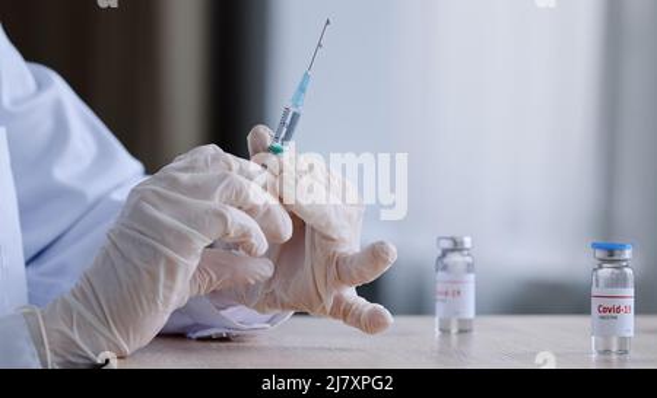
Is the glass vial at (612, 299) small enough across to fit a 0.5 inches opening? Reply YES or NO. NO.
how long the glass vial at (612, 299) in real life 2.5 inches.
how wide would u say the vial label at (612, 312) is 0.9 inches.
What's the distance from my viewpoint to the syringe? 33.8 inches.
